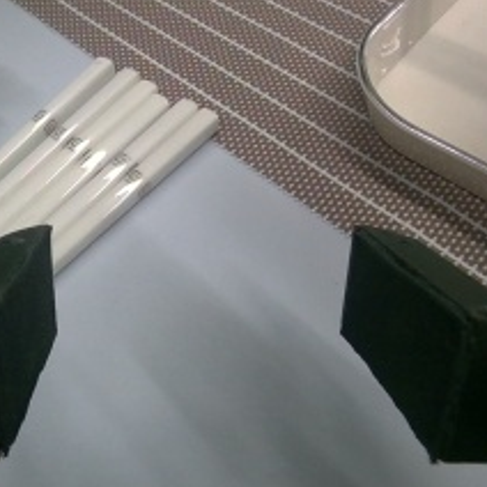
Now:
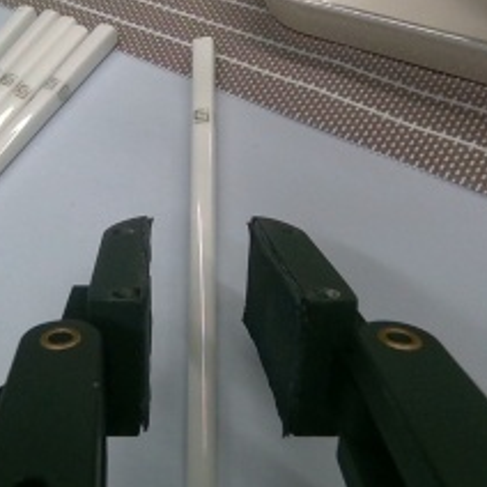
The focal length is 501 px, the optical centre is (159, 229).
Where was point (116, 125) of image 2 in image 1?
[185, 220]
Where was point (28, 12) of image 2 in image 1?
[107, 66]
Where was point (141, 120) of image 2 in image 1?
[213, 221]
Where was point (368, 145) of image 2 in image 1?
hidden
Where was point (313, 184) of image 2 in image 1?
hidden
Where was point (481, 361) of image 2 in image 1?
out of view
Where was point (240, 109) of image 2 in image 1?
[324, 232]
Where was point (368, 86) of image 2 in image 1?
[470, 236]
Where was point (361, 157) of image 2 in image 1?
hidden
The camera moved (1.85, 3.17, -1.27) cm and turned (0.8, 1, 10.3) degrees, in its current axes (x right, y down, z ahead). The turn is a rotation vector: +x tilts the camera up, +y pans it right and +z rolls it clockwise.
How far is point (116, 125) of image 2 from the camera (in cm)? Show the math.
In image 1: (185, 220)
Lens distortion: small
With the camera's turn undone = (185, 220) rotated by (-0.8, -1, -10.3) degrees = (175, 223)
Shift in y = 223 − 125 = 98 px
Pixels from centre = 223 − 229 = -6 px
Depth = (focal length × move down − pixels from centre × move ahead) / shift = (501 × 3.17 − (-6) × (-1.27)) / 98 = (1588.17 − 7.62) / 98 = 1580.55 / 98 = 16.1 cm
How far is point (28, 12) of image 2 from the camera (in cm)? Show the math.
In image 1: (107, 66)
Lens distortion: small
With the camera's turn undone = (107, 66) rotated by (-0.8, -1, -10.3) degrees = (71, 86)
Shift in y = 86 − 12 = 74 px
Pixels from centre = 86 − 229 = -143 px
Depth = (focal length × move down − pixels from centre × move ahead) / shift = (501 × 3.17 − (-143) × (-1.27)) / 74 = (1588.17 − 181.61) / 74 = 1406.56 / 74 = 19.0 cm
